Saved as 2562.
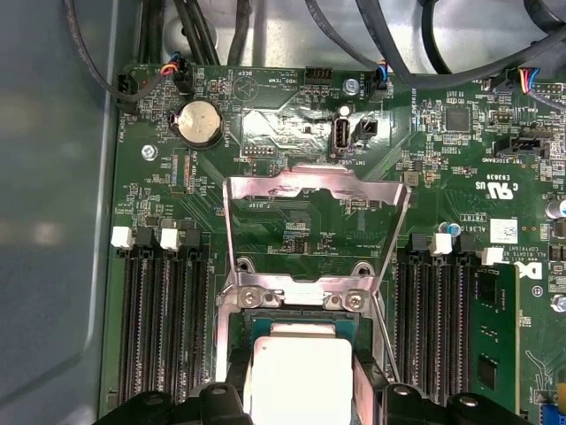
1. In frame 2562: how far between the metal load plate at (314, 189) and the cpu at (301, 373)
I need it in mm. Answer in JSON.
{"result_mm": 81}
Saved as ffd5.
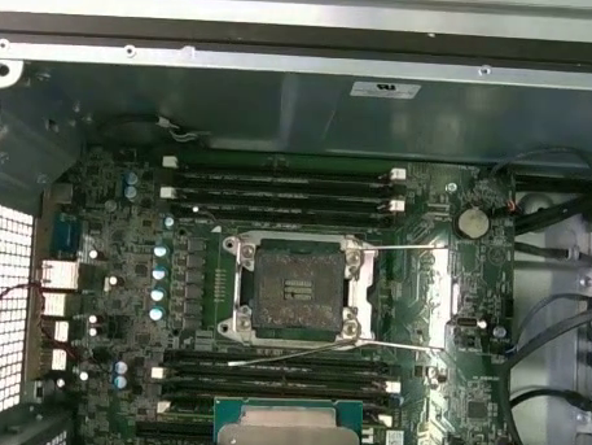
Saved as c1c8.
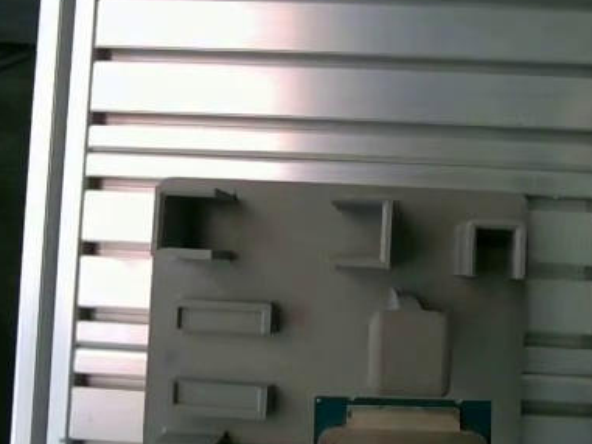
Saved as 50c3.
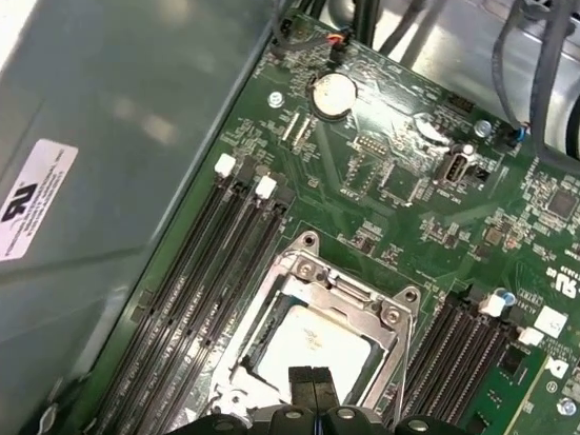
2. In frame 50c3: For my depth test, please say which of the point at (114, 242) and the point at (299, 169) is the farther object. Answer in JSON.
{"result": "point at (299, 169)"}
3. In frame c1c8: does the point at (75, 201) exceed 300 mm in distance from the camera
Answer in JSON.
{"result": true}
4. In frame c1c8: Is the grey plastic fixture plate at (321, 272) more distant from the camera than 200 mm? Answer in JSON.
{"result": true}
